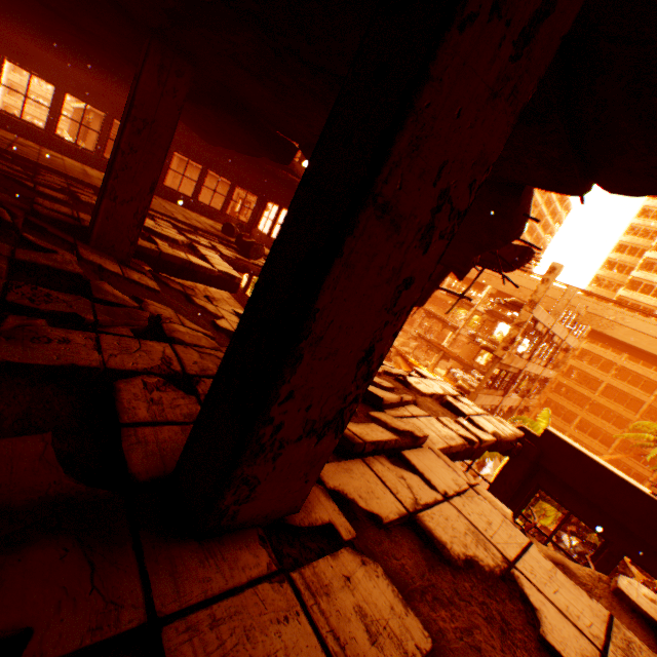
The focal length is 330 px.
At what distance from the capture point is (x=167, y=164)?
13375mm

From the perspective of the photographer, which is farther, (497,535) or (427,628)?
(497,535)

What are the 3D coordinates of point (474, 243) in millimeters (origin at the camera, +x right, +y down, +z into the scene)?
(2154, -1247, 4836)

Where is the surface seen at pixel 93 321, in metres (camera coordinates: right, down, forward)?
(-1.92, -0.05, 2.69)

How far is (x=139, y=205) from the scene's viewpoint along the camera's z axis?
4.97 meters

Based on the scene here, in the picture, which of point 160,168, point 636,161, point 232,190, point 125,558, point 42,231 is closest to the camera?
point 125,558

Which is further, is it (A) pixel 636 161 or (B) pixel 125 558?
(A) pixel 636 161

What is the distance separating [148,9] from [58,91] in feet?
35.3

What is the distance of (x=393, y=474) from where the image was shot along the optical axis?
2629mm

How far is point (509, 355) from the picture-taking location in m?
19.8

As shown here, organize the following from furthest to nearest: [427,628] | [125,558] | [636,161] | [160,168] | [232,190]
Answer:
1. [232,190]
2. [160,168]
3. [636,161]
4. [427,628]
5. [125,558]

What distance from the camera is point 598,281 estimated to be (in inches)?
2124

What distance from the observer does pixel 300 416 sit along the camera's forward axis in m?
1.43

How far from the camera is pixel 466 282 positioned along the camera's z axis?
54.1 meters

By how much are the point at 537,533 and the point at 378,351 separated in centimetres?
2849

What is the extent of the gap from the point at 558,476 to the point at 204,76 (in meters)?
9.42

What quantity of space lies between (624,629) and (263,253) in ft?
33.3

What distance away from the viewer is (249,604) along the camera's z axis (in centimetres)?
129

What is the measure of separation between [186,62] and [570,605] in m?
6.95

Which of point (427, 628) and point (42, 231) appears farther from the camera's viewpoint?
point (42, 231)

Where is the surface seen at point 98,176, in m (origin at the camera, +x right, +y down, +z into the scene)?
(-7.52, -4.97, 10.72)

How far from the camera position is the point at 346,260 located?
117 centimetres

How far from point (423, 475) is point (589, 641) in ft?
4.25
